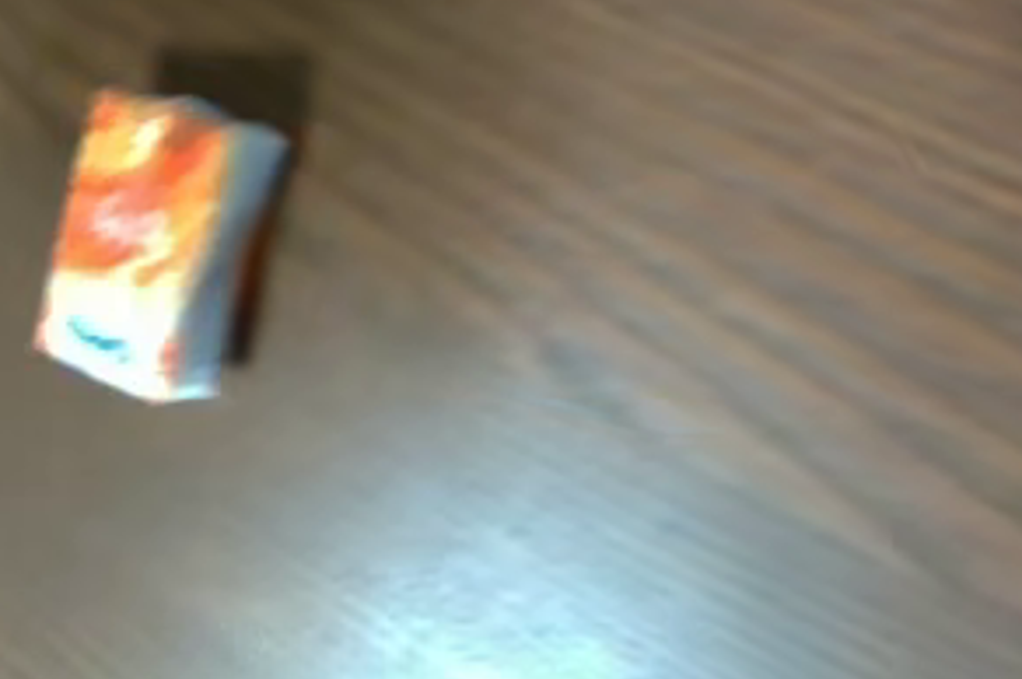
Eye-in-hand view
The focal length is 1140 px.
Prompt: how wide would u say the orange packet at (176, 166) is
I need it in m.
Response: 0.050 m.

